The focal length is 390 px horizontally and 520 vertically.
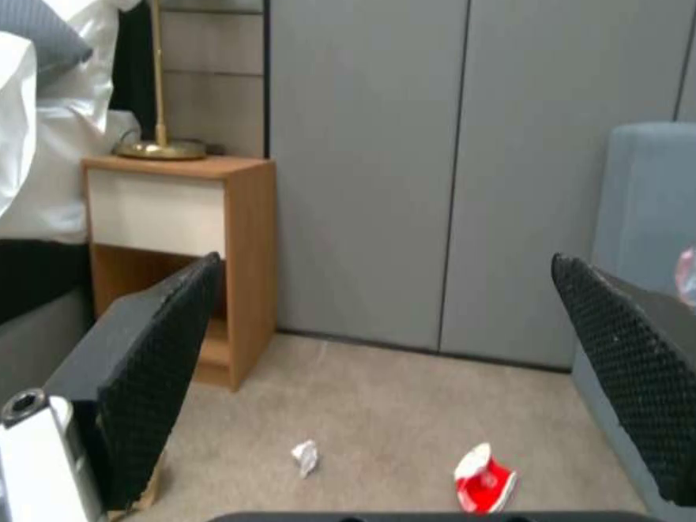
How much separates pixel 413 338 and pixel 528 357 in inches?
13.72

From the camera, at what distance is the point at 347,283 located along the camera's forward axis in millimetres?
1226

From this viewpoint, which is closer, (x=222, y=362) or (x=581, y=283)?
(x=581, y=283)

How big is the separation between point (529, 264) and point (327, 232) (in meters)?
0.599

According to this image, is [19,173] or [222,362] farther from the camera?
[222,362]

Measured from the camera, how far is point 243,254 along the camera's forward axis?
1004mm

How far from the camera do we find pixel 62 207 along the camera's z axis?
908 millimetres

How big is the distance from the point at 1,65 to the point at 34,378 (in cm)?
49.6

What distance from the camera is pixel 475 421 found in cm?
93.9

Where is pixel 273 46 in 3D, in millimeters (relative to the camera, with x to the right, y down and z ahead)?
(-212, -457, 1095)

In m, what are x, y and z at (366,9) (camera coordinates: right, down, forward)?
(0.048, -0.502, 1.020)

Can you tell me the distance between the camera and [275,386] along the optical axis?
3.310 ft

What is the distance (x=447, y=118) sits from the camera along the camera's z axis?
1.045 metres

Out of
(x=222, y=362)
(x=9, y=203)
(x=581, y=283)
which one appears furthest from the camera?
(x=222, y=362)

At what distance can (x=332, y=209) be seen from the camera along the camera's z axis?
1177 mm

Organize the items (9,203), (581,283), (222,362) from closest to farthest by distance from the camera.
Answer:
(581,283), (9,203), (222,362)

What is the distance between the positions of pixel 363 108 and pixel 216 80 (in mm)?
450

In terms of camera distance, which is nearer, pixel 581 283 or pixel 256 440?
pixel 581 283

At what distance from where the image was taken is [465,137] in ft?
3.437

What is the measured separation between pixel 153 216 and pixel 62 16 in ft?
1.409

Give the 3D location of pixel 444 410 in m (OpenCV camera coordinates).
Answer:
(0.243, 0.283, 0.967)

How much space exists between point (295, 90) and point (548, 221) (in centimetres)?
76.5

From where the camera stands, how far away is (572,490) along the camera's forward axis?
30.41 inches
